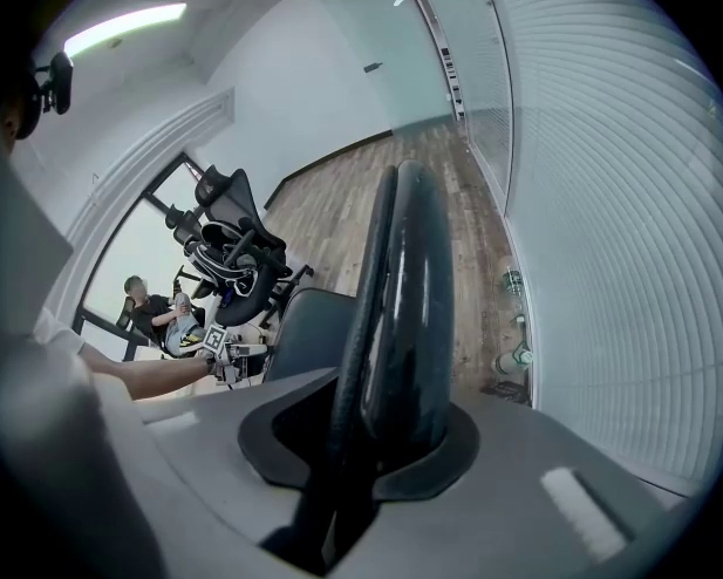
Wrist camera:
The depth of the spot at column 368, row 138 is 2.130 m.
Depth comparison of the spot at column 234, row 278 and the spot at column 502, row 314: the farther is the spot at column 234, row 278.
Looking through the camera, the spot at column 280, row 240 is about 1.067 m away.
